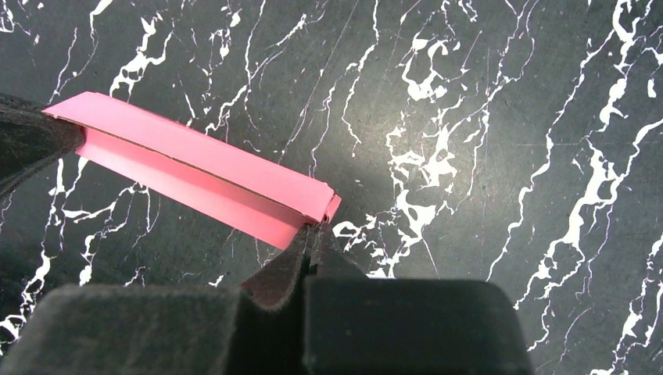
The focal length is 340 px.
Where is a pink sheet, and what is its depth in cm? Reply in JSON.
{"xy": [235, 187], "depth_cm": 15.8}
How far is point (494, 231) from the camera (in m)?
0.223
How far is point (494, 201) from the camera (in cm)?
22.2
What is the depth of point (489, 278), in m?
0.225
